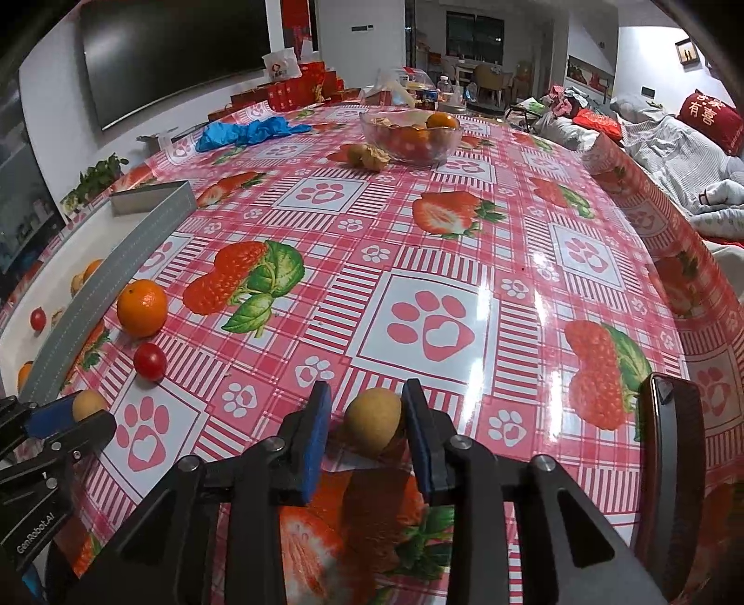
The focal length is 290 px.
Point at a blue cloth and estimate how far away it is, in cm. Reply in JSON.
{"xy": [218, 135], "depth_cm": 41.8}
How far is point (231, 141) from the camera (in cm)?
42.3
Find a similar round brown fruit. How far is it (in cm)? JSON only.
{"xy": [373, 419], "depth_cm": 10.3}
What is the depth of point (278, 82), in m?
1.589
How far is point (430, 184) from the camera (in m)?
0.262
